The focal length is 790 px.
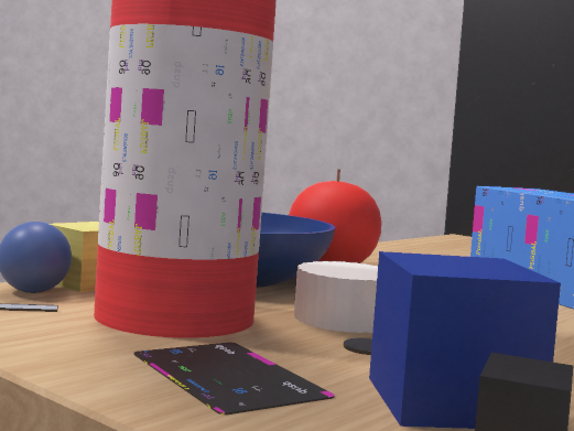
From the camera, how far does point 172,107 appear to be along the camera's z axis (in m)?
0.39

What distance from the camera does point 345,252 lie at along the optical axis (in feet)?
2.02

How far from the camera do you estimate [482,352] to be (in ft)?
0.98

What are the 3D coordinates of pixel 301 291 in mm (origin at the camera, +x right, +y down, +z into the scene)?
(8, 43, 451)

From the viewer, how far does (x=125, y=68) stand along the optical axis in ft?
1.30

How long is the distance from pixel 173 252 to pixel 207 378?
81 millimetres

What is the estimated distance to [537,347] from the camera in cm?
30.0

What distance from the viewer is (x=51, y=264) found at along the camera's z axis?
461 millimetres

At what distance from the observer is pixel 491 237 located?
2.058ft

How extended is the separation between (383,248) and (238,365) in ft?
1.47

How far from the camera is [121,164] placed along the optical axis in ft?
1.31

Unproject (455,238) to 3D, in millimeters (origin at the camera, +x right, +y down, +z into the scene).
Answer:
(196, 27, 920)

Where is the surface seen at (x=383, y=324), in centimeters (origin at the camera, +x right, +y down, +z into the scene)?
(4.1, 4.6, 33.2)

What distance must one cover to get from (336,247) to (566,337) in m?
0.20

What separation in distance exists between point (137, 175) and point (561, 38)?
25.04 inches

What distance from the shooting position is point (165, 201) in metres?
0.39
